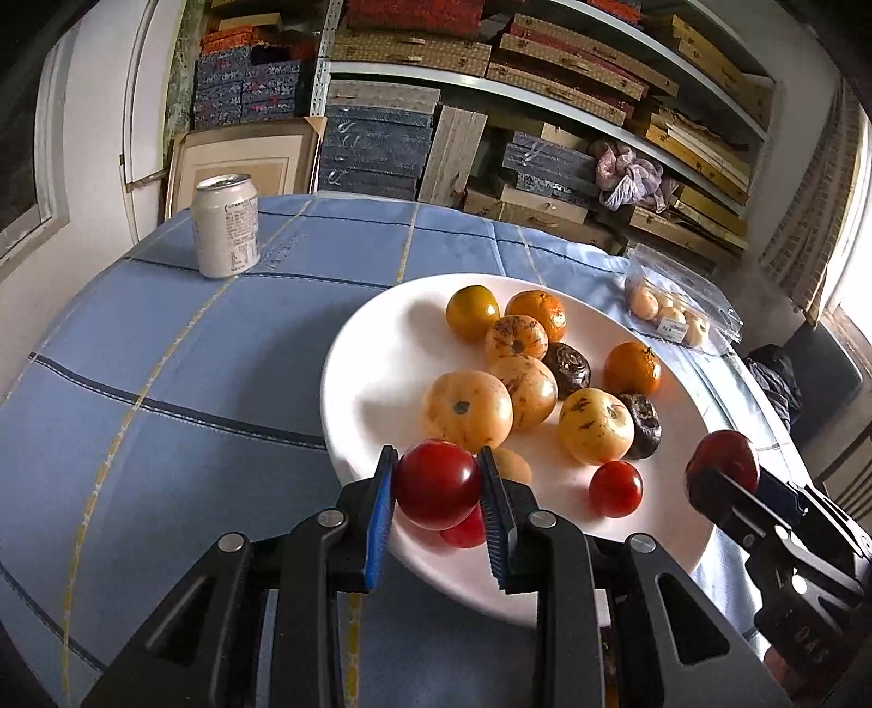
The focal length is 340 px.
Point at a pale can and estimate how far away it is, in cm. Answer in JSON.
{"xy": [225, 200], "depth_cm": 20.9}
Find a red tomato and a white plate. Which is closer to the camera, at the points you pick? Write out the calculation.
Red tomato: pixel (434, 482), depth ≈ 10.4 cm
White plate: pixel (395, 345), depth ≈ 21.3 cm
Depths: 10.4 < 21.3
Answer: red tomato
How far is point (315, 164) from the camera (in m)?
0.948
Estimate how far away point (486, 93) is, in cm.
90.5
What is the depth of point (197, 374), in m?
0.177
